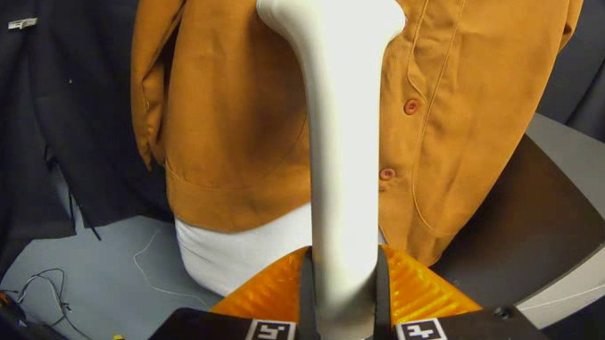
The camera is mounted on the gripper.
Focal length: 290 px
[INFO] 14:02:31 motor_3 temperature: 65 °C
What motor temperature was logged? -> The logged motor temperature was 65 °C.
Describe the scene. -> A gripper with orange fingers holds a long white object up in front of a buttoned mustard-brown jacket. A white surface shows below the jacket, with dark fabric hanging on the left. Thin cables lie over a grey surface at the lower left.
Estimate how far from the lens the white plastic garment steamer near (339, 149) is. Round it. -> 0.13 metres.
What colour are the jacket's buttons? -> The buttons are reddish-brown.
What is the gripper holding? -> It is holding a smooth white object with a long handle and a wider far end.
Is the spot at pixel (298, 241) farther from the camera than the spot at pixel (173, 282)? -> No.
